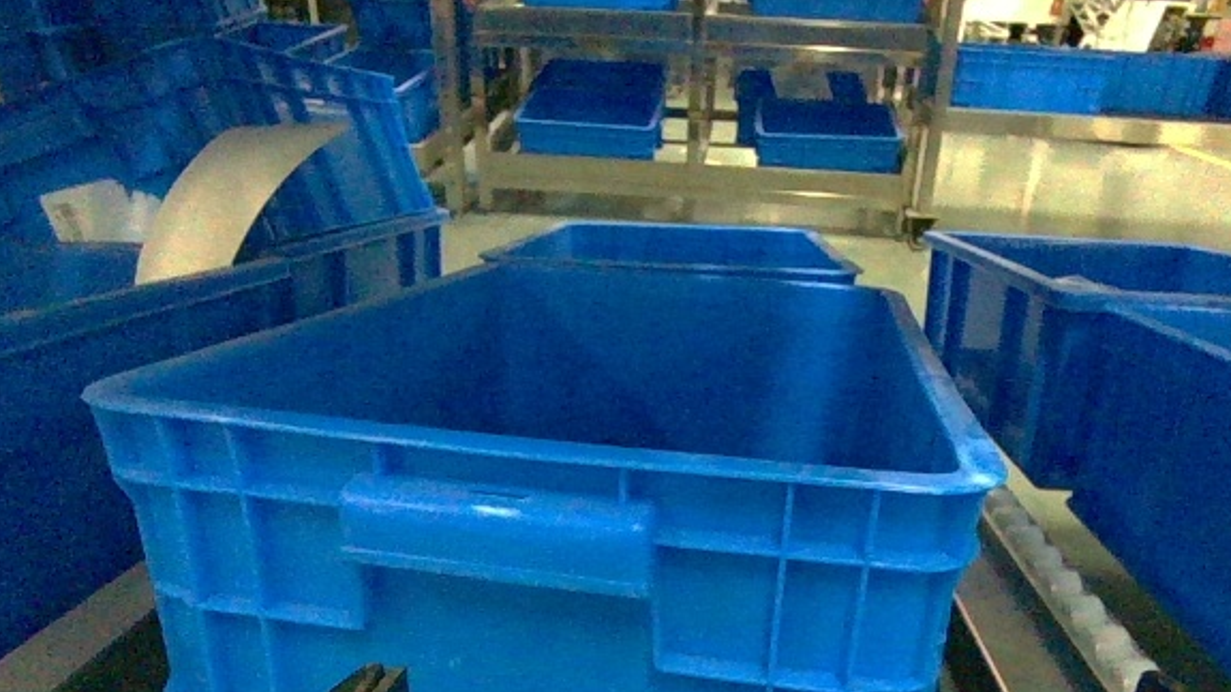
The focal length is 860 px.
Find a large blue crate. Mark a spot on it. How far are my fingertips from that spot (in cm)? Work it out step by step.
Where the fingertips would meet: pixel (769, 670), depth ≈ 10.0 cm
Large blue crate: pixel (649, 519), depth ≈ 27.8 cm
Forward = object depth − fingertip depth = 27.8 − 10.0 = 17.8 cm
Right of the fingertips ≈ -2.3 cm
Down from the fingertips ≈ -0.9 cm
Total distance = √(forward² + right² + down²) = √(17.8² + (-2.3)² + (-0.9)²) = 18.0 cm
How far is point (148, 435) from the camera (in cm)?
30.8
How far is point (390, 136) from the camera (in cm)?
99.8
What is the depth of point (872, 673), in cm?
30.4
